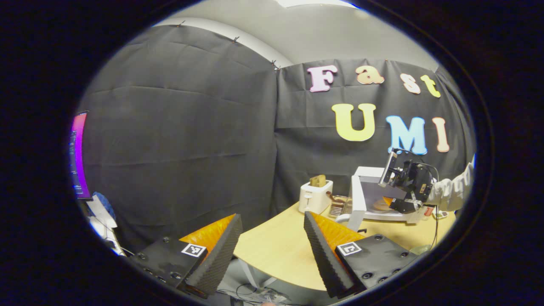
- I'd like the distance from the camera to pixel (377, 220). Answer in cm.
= 47.7
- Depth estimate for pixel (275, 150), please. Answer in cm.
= 121.6
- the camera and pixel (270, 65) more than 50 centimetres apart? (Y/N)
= Y.
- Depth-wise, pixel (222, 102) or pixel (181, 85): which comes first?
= pixel (181, 85)
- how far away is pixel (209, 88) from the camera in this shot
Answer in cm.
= 70.7
